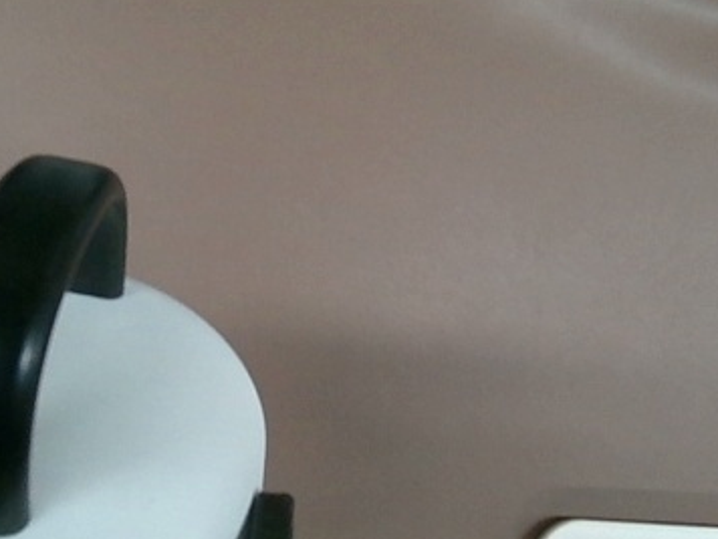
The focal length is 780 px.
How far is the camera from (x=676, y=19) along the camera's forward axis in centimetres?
60.8

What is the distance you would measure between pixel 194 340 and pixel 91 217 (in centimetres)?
4.9

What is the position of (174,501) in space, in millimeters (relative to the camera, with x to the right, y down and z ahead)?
(-30, 38, 126)

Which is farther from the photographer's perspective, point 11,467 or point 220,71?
point 220,71

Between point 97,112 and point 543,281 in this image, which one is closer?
point 97,112

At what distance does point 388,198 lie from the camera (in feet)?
1.767

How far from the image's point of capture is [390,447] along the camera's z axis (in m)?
0.538

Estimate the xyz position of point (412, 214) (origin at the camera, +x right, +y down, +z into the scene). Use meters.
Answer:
(0.036, -0.037, 0.544)

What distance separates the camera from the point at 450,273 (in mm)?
552

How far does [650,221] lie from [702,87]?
0.111 meters

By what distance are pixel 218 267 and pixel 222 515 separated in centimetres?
37.7

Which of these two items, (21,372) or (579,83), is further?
(579,83)

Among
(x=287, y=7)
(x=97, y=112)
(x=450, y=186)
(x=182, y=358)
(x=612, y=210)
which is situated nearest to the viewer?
(x=182, y=358)

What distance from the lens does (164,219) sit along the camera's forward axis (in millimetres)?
492

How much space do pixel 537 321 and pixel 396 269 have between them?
0.113m

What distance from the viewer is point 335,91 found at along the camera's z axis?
0.527 meters

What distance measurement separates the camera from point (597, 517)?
586 mm

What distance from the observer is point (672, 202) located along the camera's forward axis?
608 millimetres

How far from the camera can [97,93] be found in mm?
479

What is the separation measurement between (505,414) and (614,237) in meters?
0.154

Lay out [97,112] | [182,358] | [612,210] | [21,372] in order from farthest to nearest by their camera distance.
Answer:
[612,210], [97,112], [182,358], [21,372]

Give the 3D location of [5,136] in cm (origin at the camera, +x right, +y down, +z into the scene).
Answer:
(-21.7, -8.2, 46.1)

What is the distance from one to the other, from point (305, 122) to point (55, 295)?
0.430 m
